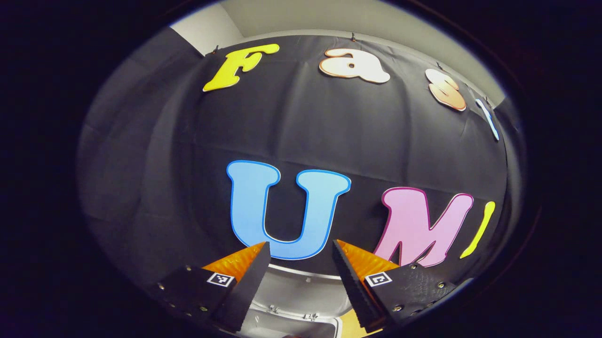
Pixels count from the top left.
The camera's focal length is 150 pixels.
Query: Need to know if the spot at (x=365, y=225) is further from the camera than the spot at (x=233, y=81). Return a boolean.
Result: False
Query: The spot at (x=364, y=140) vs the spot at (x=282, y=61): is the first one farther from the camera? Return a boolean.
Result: False
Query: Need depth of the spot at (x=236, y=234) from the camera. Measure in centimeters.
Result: 38.8
